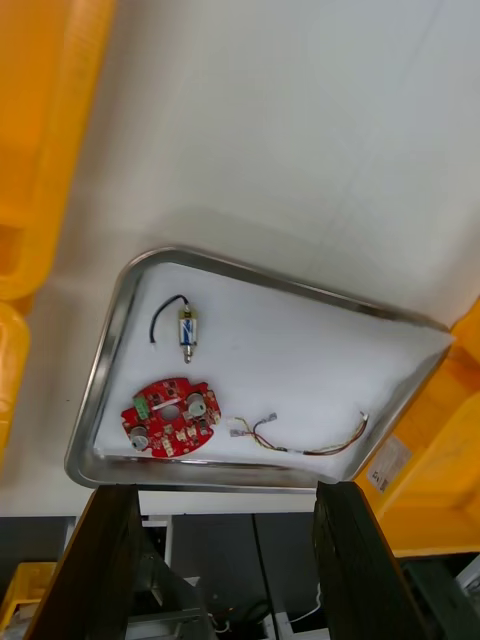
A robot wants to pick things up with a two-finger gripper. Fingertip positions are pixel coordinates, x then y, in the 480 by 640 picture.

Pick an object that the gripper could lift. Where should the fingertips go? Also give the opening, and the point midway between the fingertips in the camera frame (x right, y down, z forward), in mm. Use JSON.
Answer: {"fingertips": [[164, 336], [206, 334]], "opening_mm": 37, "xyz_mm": [-39, 22, 343]}

